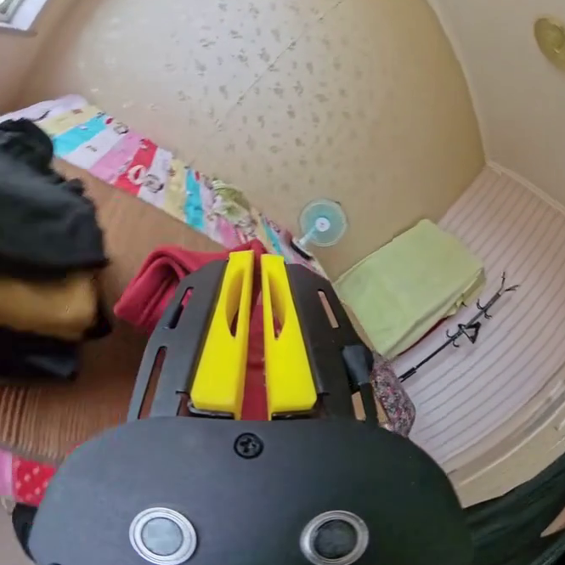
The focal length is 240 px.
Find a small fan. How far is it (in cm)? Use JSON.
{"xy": [323, 223], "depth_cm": 173.6}
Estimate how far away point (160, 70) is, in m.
1.122
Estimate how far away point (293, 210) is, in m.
1.962
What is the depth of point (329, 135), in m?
1.653
